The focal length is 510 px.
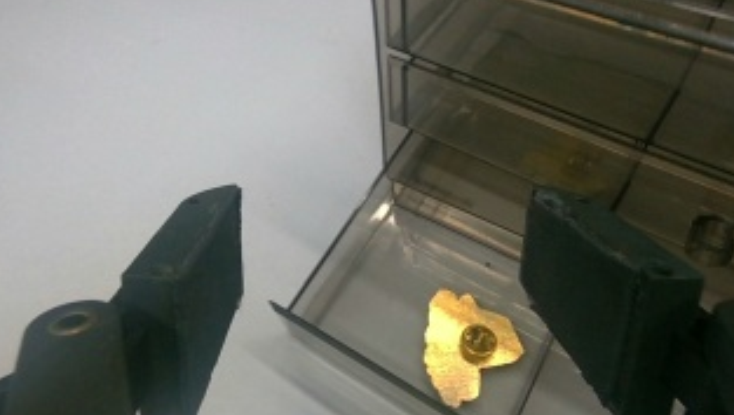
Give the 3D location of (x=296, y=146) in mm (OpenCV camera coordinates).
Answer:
(-33, -28, 234)

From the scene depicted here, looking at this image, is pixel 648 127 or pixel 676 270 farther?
pixel 648 127

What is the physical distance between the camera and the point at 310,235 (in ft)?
0.680

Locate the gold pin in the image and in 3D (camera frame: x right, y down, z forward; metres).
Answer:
(467, 343), at (0.033, 0.045, 0.173)

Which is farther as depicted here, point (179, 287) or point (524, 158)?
point (524, 158)

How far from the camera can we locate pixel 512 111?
148 millimetres

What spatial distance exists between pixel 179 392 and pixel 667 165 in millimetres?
124

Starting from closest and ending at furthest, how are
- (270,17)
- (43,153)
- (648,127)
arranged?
(648,127) → (43,153) → (270,17)

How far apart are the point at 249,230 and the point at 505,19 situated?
0.428 ft

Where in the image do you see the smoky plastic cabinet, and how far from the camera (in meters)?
(589, 41), 0.120 meters

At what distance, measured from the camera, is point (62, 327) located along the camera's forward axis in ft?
0.206

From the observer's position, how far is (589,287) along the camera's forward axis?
0.082 meters

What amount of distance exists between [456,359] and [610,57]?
4.09 inches

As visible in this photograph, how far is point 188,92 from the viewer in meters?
0.259

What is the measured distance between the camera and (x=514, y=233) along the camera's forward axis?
0.653 feet

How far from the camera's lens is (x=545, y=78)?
134 mm

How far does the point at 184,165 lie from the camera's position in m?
0.232

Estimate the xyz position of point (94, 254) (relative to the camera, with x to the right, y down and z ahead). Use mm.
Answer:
(-115, 20, 208)

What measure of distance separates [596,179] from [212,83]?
0.194m
